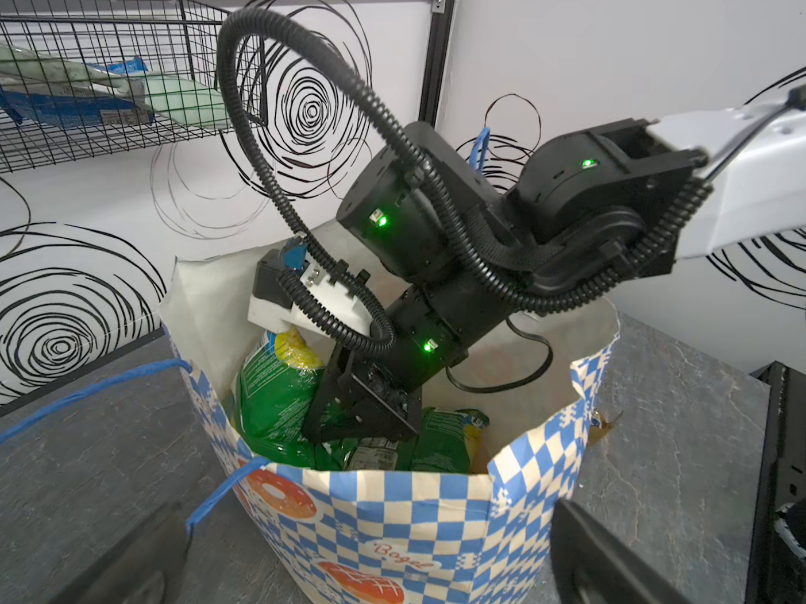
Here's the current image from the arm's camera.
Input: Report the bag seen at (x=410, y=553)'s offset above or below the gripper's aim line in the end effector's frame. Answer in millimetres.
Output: 89 millimetres down
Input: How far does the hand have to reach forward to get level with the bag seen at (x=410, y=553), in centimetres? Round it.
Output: 5 centimetres
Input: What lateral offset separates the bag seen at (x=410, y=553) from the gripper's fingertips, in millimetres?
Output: 20 millimetres to the right
